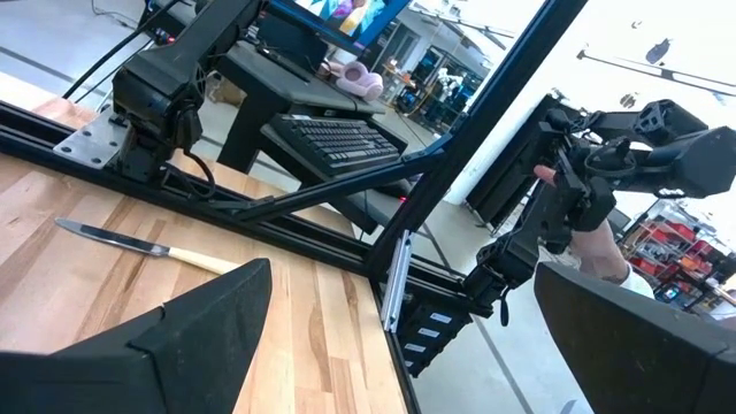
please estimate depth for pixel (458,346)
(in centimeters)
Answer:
220.7 cm.
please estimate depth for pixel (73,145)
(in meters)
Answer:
0.437 m.
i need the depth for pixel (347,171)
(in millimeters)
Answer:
739 mm.
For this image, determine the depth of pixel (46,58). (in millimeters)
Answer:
2294 mm.
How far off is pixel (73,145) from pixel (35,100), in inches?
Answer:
5.4 in.
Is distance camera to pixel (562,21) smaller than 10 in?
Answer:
Nope.
